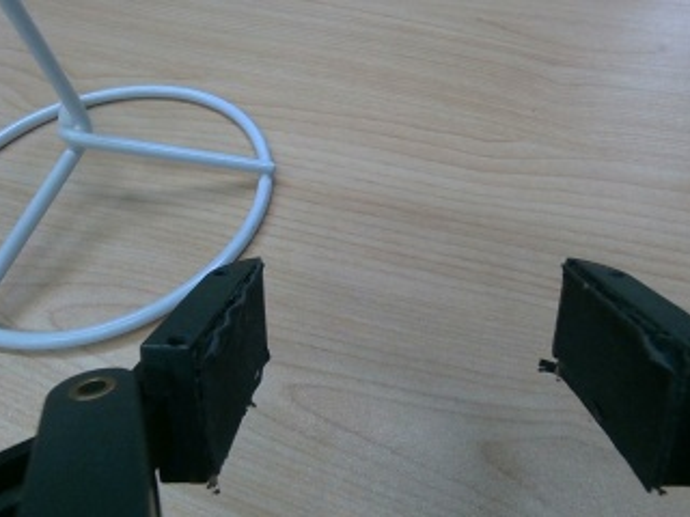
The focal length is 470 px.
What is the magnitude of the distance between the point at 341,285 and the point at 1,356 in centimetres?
11.1

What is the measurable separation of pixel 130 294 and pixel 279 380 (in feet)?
0.206

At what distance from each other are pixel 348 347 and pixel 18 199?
15.0 cm

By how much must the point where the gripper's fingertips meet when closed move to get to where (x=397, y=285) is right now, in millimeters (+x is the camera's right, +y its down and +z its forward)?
(3, 3, 48)

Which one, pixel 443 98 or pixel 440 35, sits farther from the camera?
pixel 440 35

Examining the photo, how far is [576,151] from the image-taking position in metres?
0.189

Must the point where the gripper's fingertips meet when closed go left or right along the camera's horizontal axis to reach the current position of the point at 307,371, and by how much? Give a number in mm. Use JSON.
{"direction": "left", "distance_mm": 26}

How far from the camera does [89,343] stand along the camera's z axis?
6.07 inches

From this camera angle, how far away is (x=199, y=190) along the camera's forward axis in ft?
0.625

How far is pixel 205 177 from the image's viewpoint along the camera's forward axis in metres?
0.194

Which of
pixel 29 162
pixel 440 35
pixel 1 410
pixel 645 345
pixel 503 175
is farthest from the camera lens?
pixel 440 35

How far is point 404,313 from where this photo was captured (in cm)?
15.3

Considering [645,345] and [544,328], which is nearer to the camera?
[645,345]

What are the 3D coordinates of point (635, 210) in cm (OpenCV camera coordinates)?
(10.9, -1.8, 17.0)

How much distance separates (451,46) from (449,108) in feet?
0.167

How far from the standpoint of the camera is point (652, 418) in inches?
2.64

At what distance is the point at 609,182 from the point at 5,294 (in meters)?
0.226

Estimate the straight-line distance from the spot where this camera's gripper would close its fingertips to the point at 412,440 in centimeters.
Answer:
4.9

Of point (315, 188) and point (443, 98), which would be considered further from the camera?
point (443, 98)

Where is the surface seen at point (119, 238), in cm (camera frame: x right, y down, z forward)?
(-8.4, -0.8, 18.0)

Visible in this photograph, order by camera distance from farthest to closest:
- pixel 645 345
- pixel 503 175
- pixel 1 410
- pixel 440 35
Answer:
pixel 440 35, pixel 503 175, pixel 1 410, pixel 645 345

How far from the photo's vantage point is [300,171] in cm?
19.3

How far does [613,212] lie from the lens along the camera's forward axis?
17.0 cm

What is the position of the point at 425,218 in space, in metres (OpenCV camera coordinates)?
(0.030, -0.015, 0.175)

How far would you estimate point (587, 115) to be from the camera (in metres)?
0.202

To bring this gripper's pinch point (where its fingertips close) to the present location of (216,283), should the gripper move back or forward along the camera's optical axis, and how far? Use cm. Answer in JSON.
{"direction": "back", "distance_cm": 2.5}

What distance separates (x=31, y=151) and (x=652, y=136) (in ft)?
0.881
